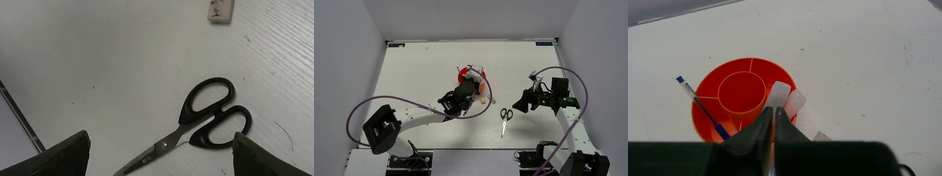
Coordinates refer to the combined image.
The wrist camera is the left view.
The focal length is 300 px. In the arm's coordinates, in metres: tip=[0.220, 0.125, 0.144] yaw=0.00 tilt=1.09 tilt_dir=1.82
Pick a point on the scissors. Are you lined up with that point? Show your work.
Scissors: at (208, 113)
Where the gripper would land, going straight down: (227, 143)
Error right in the image ≈ -0.017 m
Error up in the image ≈ 0.027 m
Image right, in the arm's axes = (cos(yaw), sin(yaw)) = (cos(0.00), sin(0.00)) = (1.000, 0.000)
Image up, in the arm's axes = (-sin(yaw), cos(yaw)) = (0.000, 1.000)
Move = error right × image right + error up × image up = -0.017 × (1.000, 0.000) + 0.027 × (0.000, 1.000) = (-0.017, 0.027) m
Target = tip + move = (0.220, 0.125) + (-0.017, 0.027) = (0.203, 0.152) m
Distance to move = √((-0.017)² + 0.027²) = 0.032 m
Lined up (within 0.02 m)? 0.032 ≥ 0.02, so no
